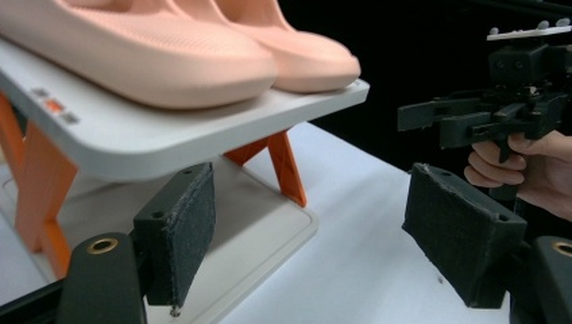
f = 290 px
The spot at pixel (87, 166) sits 10 centimetres from the camera.
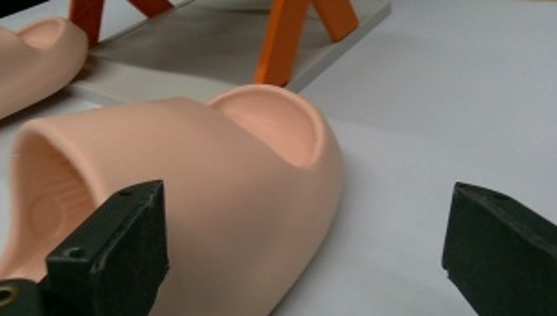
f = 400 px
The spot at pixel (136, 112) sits 15 centimetres from the camera.
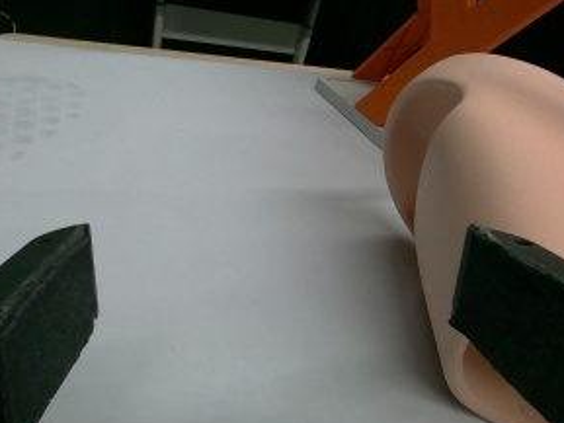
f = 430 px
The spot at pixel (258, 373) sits 16 centimetres from the camera.
